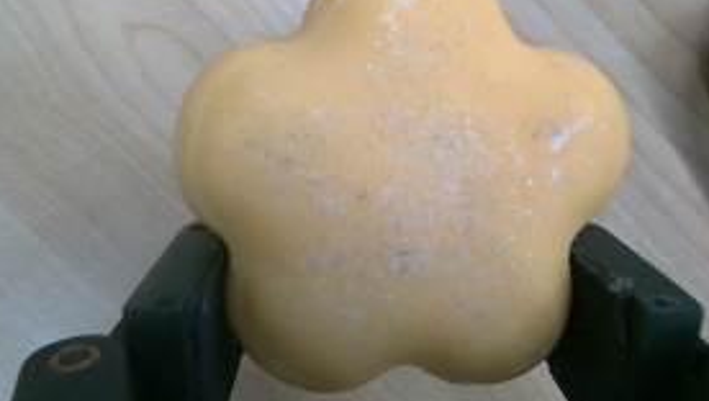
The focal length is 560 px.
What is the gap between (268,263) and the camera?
2.97 inches

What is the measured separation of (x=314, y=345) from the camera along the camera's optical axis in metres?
0.076

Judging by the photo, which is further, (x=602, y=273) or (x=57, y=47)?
(x=57, y=47)

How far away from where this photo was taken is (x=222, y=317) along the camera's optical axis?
0.081m

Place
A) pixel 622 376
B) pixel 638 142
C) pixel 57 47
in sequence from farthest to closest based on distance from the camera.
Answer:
pixel 638 142
pixel 57 47
pixel 622 376

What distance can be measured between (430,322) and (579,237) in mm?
30

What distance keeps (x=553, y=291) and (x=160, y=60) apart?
9.4 centimetres

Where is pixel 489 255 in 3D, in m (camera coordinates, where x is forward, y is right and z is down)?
(0.076, 0.018, 0.008)

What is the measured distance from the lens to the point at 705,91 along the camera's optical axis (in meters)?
0.143

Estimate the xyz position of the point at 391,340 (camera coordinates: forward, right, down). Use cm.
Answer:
(7.6, 0.5, 1.9)

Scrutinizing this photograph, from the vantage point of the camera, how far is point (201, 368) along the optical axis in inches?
2.74

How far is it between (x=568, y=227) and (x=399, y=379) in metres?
0.076

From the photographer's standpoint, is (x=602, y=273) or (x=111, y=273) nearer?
(x=602, y=273)

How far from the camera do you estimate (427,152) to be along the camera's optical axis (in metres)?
0.074

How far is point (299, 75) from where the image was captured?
0.240ft

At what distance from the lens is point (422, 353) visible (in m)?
0.078

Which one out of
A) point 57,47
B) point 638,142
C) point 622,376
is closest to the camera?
point 622,376

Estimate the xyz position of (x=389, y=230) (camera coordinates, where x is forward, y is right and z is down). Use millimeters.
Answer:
(74, 5, 4)

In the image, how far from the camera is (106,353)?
0.219ft

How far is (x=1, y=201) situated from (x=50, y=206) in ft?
0.033

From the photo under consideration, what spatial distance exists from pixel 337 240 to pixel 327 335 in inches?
0.52
